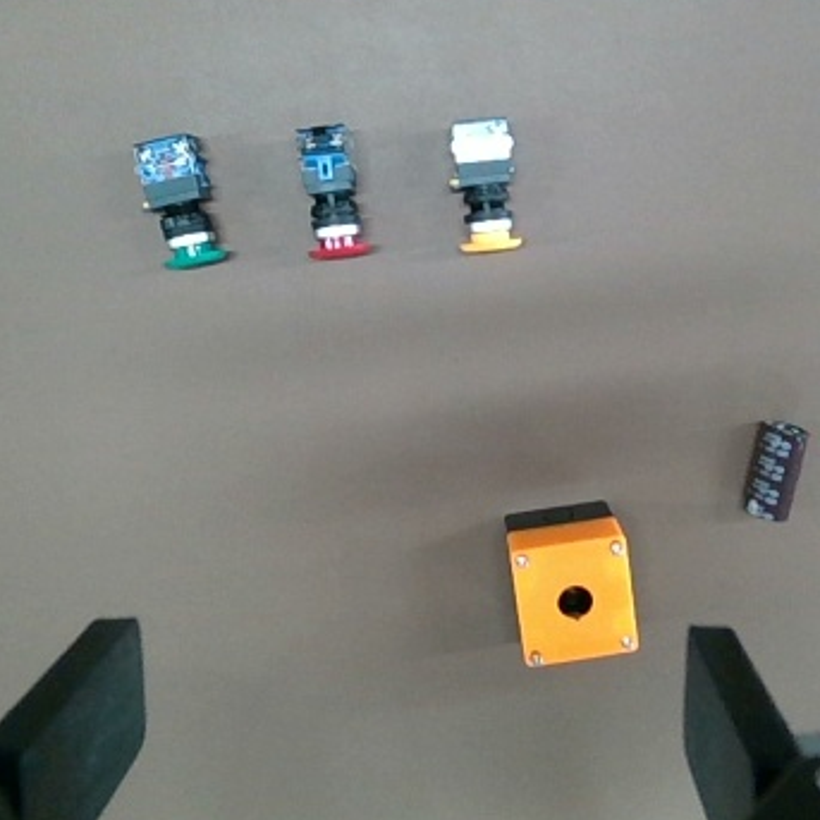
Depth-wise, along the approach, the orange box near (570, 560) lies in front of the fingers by 0.39 metres.
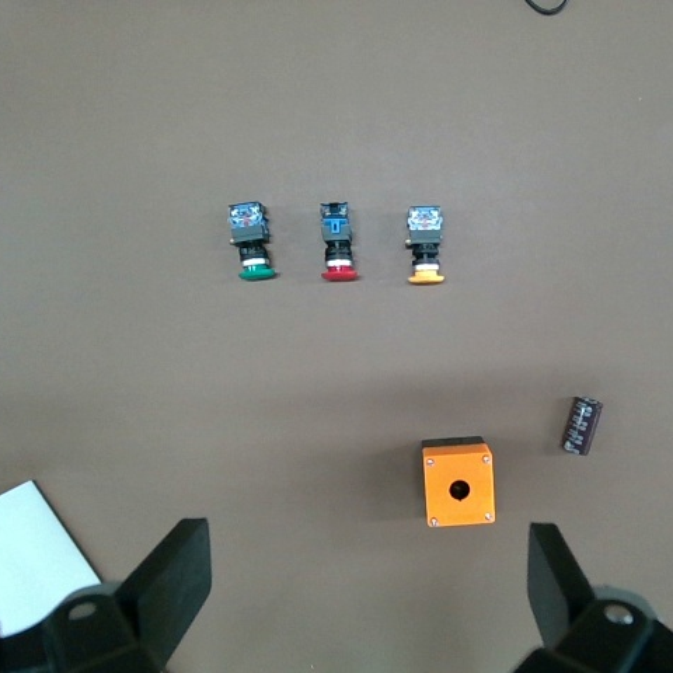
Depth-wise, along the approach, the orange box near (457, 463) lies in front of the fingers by 0.39 metres.
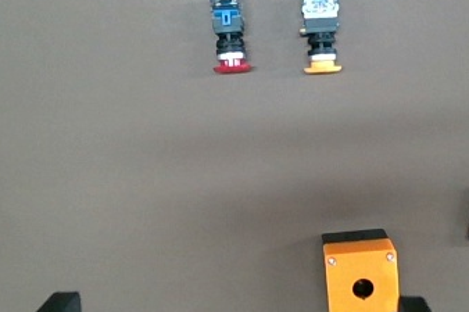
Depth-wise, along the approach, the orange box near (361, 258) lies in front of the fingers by 0.36 metres.
